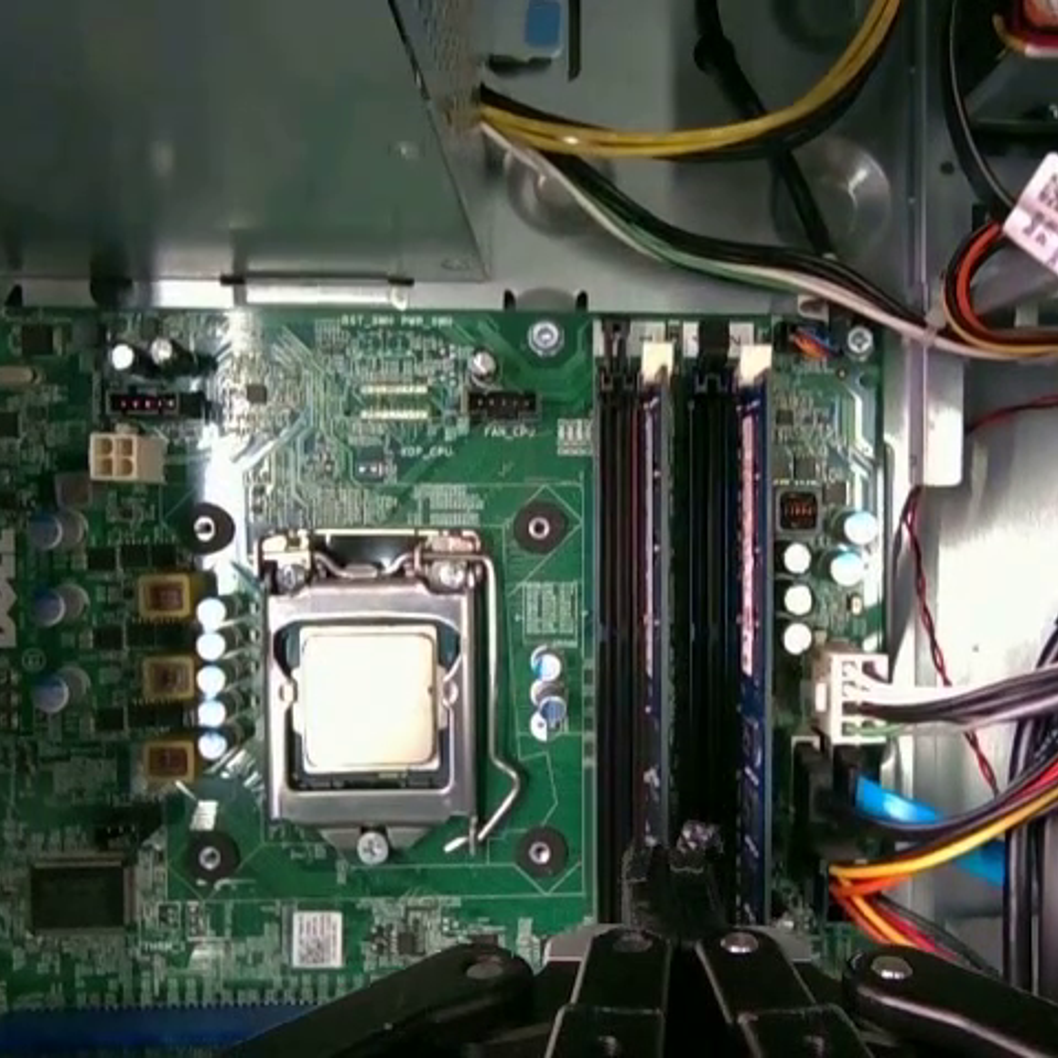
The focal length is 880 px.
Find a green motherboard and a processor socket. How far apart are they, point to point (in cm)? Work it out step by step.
Green motherboard: at (353, 395), depth ≈ 19.8 cm
Processor socket: at (366, 708), depth ≈ 19.4 cm
Offset in the image plane ≈ 7.1 cm
Depth offset = 19.8 - 19.4 = 0.4 cm
Total distance = √(offset in the image plane² + depth offset²) = √(7.1² + 0.4²) = 7.1 cm
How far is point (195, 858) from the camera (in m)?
0.197
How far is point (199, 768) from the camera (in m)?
0.193
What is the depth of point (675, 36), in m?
0.210
